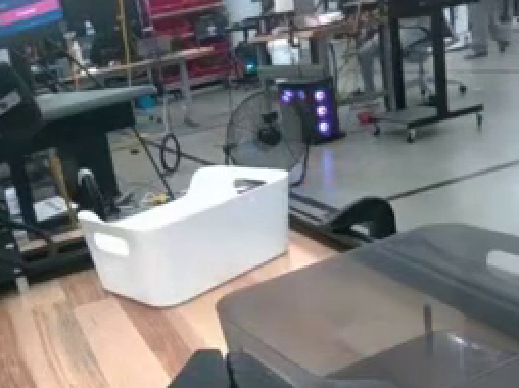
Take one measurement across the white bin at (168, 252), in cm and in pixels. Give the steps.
Actual size ≈ 20.4 cm
Edges: (96, 270), (286, 201)
Size in the image = √((286 - 96)² + (270 - 201)²) = 202 px
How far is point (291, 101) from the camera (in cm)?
454.0
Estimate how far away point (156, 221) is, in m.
0.733
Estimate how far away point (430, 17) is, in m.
4.382
